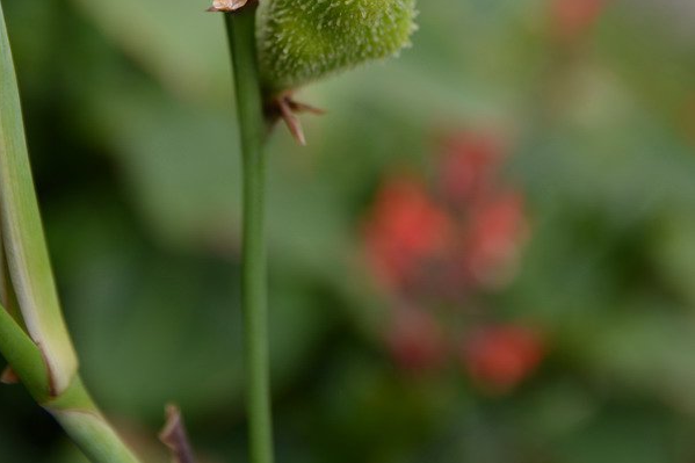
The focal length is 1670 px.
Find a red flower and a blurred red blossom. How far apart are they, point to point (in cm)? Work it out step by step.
Red flower: at (405, 232), depth: about 42.4 cm
Blurred red blossom: at (496, 238), depth: about 42.8 cm
Offset across the image: about 2.3 cm
Depth offset = 42.8 - 42.4 = 0.4 cm
Total distance = sqrt(offset across the image^2 + depth offset^2) = sqrt(2.3^2 + 0.4^2) = 2.3 cm
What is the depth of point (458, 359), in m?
0.425
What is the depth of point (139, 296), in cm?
44.2
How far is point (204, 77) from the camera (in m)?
0.407
